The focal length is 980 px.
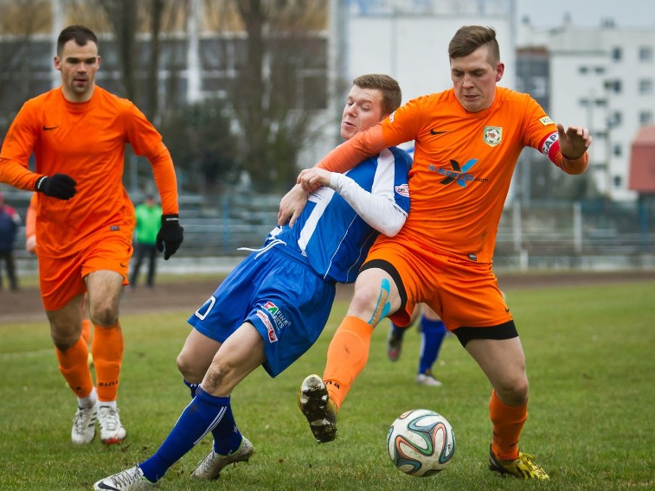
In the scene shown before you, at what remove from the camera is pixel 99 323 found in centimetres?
655

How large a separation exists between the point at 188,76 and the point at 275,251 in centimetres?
4689

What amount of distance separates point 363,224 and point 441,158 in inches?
21.6

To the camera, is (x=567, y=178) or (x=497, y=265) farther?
(x=567, y=178)

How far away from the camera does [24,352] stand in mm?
12366

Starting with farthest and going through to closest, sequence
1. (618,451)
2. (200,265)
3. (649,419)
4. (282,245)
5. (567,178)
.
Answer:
(567,178) → (200,265) → (649,419) → (618,451) → (282,245)

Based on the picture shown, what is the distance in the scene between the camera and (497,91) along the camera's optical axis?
5427mm

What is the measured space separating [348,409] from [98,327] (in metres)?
2.56

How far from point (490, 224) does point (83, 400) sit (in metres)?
3.21

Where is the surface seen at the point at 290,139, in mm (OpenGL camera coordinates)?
(-1542, 4392, -40577)

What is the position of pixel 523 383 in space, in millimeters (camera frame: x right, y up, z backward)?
(1052, -743, -5287)

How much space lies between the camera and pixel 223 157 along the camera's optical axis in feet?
137

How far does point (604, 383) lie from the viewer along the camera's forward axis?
32.5 feet

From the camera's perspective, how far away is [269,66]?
39255 millimetres

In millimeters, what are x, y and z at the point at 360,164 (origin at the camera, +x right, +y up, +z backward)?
(181, 445, -5397)

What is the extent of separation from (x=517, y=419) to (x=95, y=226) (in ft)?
10.3

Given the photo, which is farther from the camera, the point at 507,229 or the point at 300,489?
the point at 507,229

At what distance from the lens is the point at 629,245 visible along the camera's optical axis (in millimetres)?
43079

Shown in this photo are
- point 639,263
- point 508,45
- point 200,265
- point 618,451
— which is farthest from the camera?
point 508,45

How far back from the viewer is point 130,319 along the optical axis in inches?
668

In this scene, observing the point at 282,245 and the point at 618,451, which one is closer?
the point at 282,245

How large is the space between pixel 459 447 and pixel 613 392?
3097 millimetres

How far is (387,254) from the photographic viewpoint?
506 cm
